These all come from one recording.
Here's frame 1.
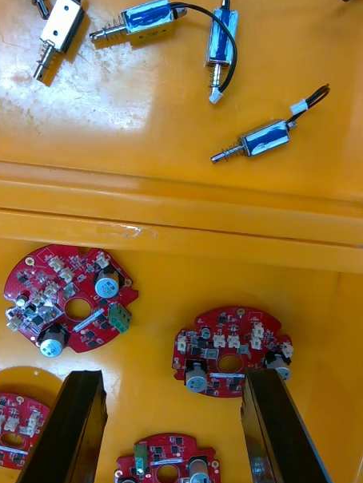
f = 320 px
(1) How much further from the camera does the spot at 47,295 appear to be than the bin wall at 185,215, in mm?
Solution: 55 mm
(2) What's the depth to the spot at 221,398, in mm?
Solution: 269 mm
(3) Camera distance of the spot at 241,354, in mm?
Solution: 249 mm
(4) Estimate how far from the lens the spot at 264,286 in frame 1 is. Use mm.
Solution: 245 mm
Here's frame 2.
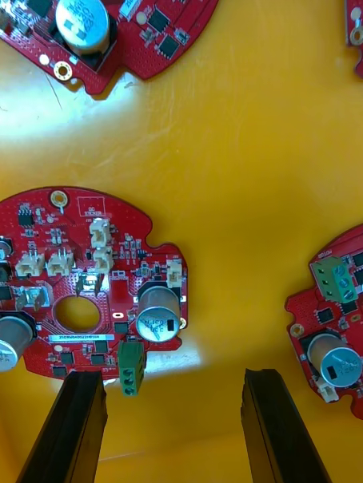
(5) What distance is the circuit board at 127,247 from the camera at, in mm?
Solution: 119 mm
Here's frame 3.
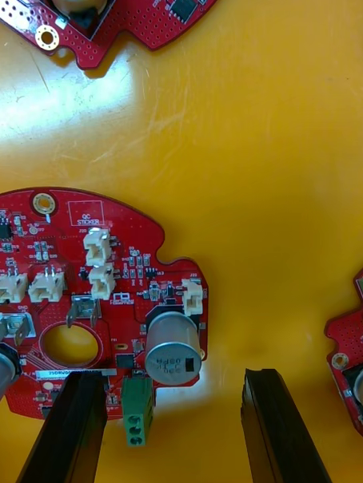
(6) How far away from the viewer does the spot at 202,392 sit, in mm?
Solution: 121 mm
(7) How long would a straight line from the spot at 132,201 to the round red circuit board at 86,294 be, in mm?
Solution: 33 mm
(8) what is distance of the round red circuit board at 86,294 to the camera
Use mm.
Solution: 97 mm
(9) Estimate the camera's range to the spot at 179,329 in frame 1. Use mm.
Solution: 250 mm
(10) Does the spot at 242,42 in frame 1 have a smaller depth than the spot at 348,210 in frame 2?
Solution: no
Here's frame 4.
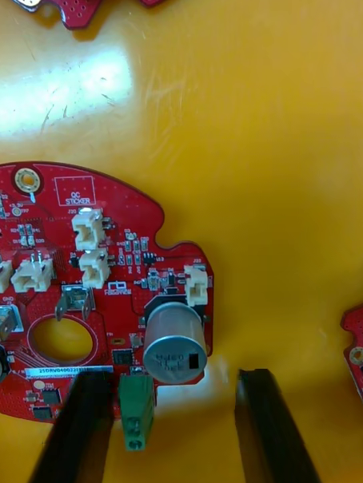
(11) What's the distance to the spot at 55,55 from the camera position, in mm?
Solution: 81 mm
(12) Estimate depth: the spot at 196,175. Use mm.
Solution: 92 mm
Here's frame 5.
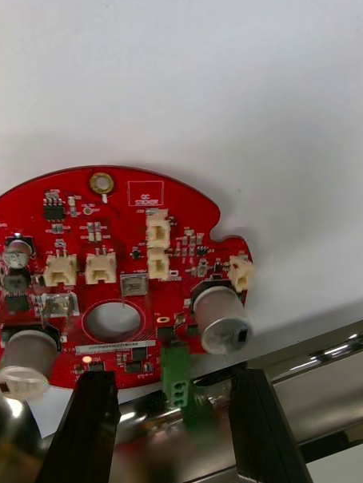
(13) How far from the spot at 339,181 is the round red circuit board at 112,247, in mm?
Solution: 79 mm
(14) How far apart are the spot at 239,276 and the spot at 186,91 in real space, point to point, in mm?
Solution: 58 mm
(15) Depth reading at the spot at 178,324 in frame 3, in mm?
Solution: 93 mm
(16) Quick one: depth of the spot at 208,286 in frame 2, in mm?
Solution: 138 mm
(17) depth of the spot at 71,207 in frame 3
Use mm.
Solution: 86 mm
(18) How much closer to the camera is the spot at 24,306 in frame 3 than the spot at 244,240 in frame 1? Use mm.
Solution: 71 mm
